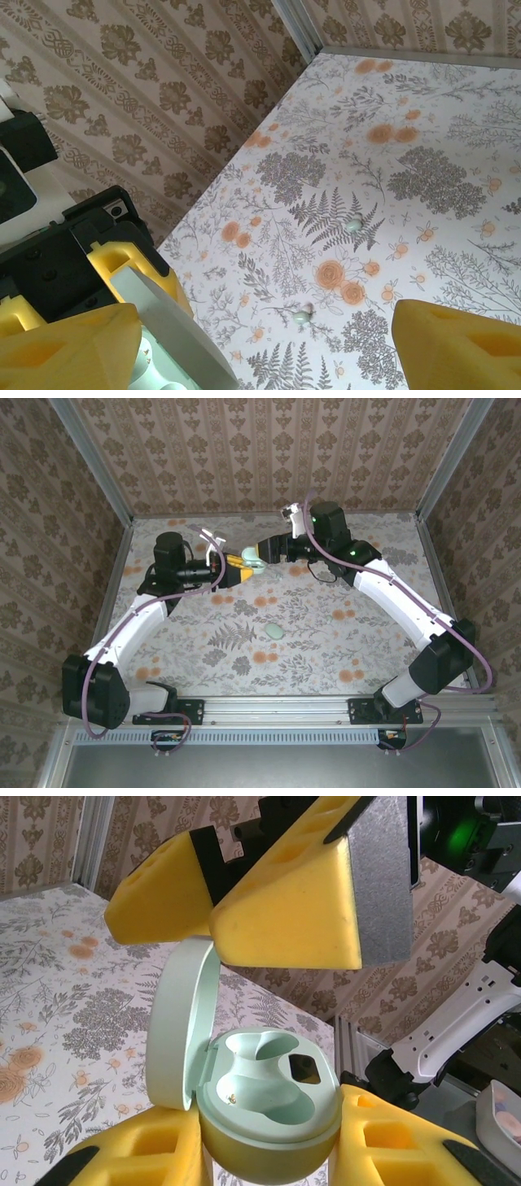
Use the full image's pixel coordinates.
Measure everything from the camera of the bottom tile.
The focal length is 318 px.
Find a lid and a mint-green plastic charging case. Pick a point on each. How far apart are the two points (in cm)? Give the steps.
Lid: at (175, 1032), depth ≈ 7.1 cm
Mint-green plastic charging case: at (274, 1118), depth ≈ 8.0 cm
Offset across the image ≈ 3.2 cm
Depth offset = 8.0 − 7.1 = 0.9 cm
Straight-line distance = √(offset across the image² + depth offset²) = √(3.2² + 0.9²) = 3.3 cm
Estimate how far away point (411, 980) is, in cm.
76.2
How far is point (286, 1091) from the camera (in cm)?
8.3
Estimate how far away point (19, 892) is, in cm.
62.0
